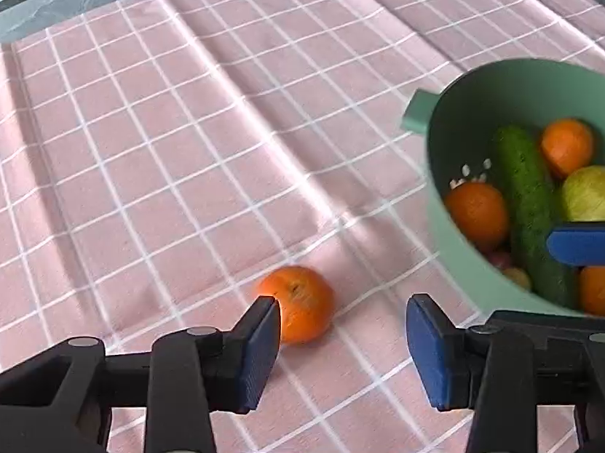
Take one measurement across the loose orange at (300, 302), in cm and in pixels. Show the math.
True size ≈ 4.4 cm
Edge pixels: (281, 266), (319, 338)
Size in the image = √((319 - 281)² + (338 - 266)²) = 81 px
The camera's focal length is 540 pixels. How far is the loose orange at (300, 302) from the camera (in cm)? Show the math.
Distance = focal length × true size / size in the image = 540 × 4.4 / 81 = 29.3 cm
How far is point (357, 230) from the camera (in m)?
0.347
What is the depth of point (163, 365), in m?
0.088
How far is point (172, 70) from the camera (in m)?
0.440
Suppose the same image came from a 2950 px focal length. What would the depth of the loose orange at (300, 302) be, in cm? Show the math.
Distance = focal length × true size / size in the image = 2950 × 4.4 / 81 = 160.2 cm
